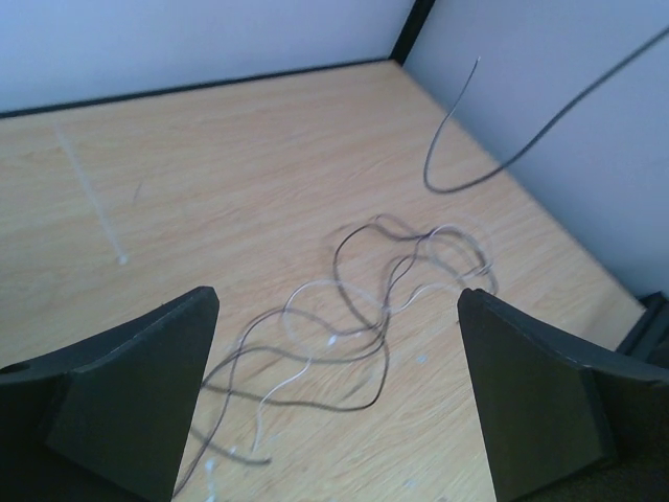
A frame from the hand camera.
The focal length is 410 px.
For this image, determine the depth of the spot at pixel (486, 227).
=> Around 27.1in
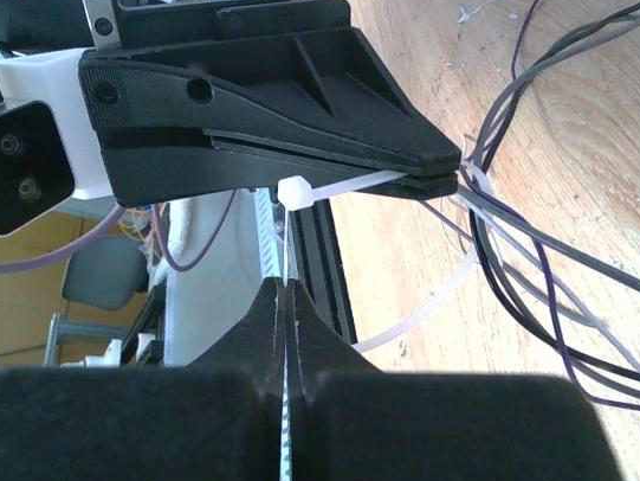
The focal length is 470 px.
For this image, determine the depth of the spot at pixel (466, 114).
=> Around 12.0in
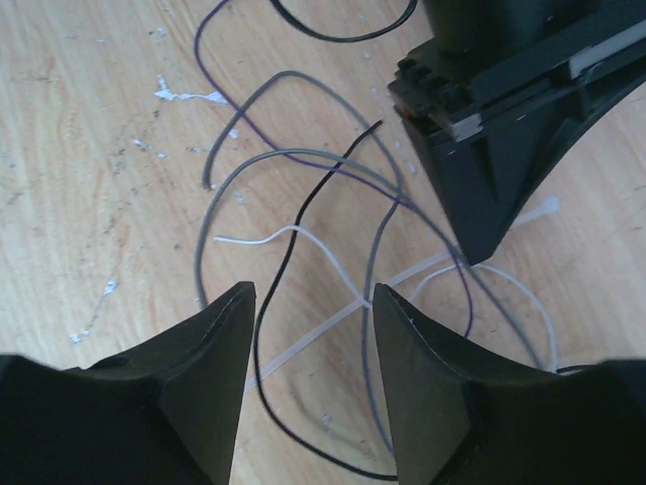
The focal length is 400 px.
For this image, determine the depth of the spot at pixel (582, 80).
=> Around 5.3in
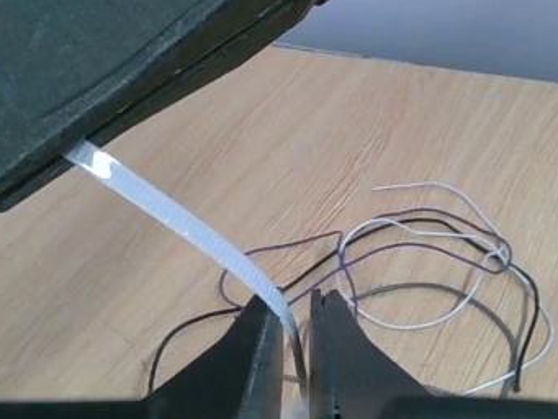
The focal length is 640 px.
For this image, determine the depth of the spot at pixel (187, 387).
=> Around 3.4in
